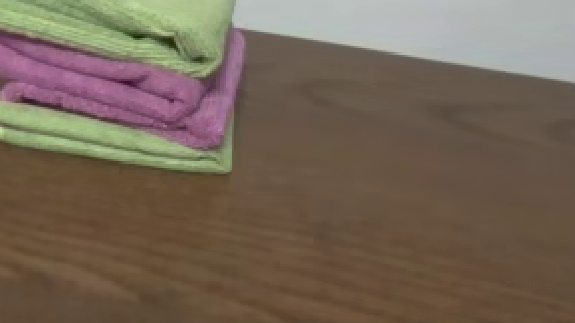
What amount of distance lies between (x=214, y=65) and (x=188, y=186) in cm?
7.7

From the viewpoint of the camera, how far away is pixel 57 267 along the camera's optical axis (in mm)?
327

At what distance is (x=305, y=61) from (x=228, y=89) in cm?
16.5

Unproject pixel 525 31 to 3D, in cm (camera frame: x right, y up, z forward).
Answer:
(22.5, 12.6, 66.1)

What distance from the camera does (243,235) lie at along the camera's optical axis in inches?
14.92

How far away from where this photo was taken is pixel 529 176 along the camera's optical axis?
0.498 metres

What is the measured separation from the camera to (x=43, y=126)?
0.391 meters

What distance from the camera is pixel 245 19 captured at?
0.660 m

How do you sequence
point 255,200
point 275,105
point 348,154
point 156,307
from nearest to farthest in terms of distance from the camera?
1. point 156,307
2. point 255,200
3. point 348,154
4. point 275,105

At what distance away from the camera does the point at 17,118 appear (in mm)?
386

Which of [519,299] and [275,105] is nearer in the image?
[519,299]

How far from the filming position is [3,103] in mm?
385

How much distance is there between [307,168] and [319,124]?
6.3 centimetres

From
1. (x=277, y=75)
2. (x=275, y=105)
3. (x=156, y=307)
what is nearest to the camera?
(x=156, y=307)

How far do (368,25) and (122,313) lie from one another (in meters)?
0.436

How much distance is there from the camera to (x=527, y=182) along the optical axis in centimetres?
48.9

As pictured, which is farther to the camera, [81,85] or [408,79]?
[408,79]

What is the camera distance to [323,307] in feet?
1.137

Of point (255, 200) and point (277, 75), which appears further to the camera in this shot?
point (277, 75)

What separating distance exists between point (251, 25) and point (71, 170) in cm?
31.9

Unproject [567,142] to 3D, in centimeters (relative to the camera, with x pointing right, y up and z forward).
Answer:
(21.9, 1.6, 55.6)

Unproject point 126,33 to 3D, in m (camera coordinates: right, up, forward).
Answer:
(-0.097, 0.077, 0.382)

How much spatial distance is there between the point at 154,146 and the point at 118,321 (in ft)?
0.424
